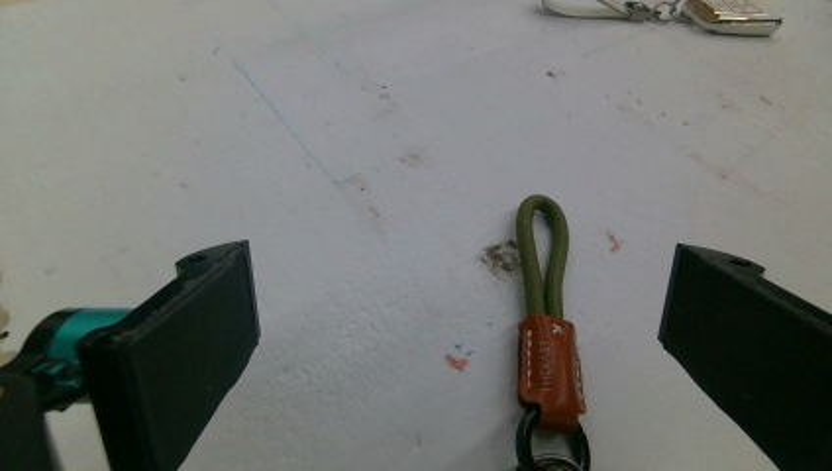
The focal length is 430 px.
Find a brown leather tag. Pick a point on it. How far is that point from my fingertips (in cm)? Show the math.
Where the fingertips would meet: pixel (452, 263), depth ≈ 11.4 cm
Brown leather tag: pixel (550, 387), depth ≈ 14.8 cm
Ahead = object depth - fingertip depth = 14.8 - 11.4 = 3.4 cm
Right of the fingertips ≈ 3.7 cm
Down from the fingertips ≈ 4.6 cm
Total distance = √(ahead² + right² + down²) = √(3.4² + 3.7² + 4.6²) = 6.8 cm
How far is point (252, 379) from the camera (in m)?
0.154
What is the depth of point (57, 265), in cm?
17.6
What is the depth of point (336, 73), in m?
0.267
